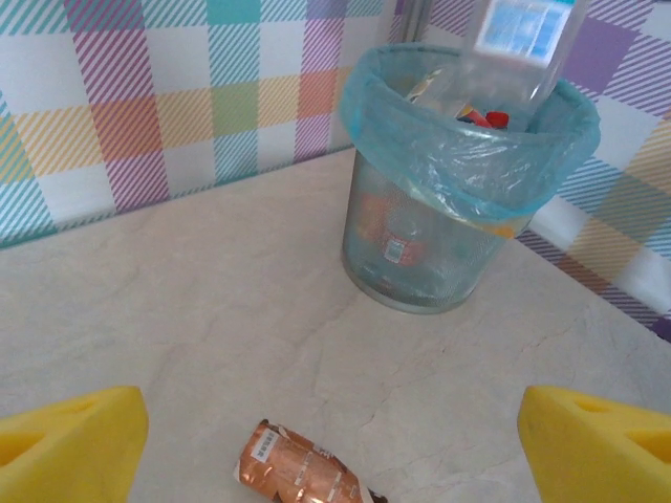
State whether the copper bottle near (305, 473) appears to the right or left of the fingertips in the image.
left
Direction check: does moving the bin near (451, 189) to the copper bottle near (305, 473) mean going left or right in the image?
left
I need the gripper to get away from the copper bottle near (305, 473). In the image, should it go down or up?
up
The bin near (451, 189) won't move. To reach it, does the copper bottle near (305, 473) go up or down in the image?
up
